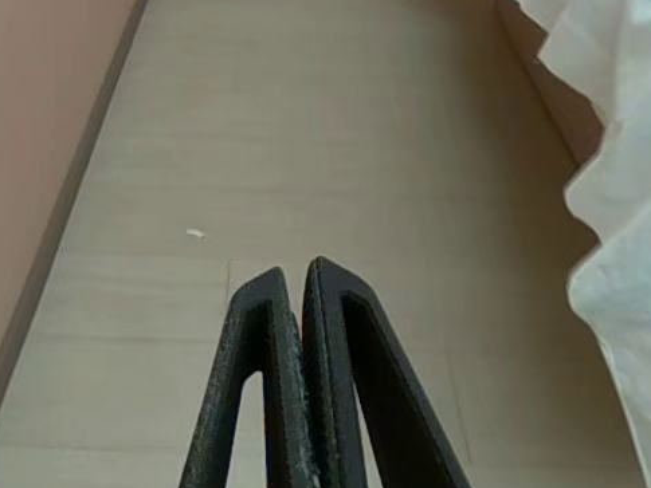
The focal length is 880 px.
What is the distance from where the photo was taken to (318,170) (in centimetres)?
150.6

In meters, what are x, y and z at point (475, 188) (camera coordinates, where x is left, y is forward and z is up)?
(-0.240, 1.489, 0.087)

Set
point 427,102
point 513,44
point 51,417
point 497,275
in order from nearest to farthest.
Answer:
point 51,417 < point 497,275 < point 427,102 < point 513,44

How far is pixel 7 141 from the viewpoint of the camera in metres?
1.016

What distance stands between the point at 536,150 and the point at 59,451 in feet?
3.366

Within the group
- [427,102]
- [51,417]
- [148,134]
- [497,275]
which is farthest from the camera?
[427,102]

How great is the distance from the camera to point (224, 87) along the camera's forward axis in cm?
176.5

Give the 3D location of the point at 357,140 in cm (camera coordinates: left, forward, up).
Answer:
(-5.2, 161.1, 18.2)

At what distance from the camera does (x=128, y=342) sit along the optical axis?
1.092 meters

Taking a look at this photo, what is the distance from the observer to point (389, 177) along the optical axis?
1505 millimetres

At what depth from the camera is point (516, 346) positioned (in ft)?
3.782

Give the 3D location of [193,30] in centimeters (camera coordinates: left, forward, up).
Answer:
(30.1, 200.7, 47.9)

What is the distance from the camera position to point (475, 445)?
0.992 m

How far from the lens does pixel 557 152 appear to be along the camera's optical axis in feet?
5.303

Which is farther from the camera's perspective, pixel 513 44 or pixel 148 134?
pixel 513 44

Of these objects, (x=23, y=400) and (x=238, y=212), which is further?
(x=238, y=212)

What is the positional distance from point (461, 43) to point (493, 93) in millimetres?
258

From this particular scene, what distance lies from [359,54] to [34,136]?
3.123ft

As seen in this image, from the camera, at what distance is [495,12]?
7.204 feet

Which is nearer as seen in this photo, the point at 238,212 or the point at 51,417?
the point at 51,417

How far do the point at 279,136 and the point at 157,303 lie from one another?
21.09 inches

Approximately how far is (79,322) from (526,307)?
60.2 centimetres

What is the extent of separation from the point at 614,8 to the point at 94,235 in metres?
0.790
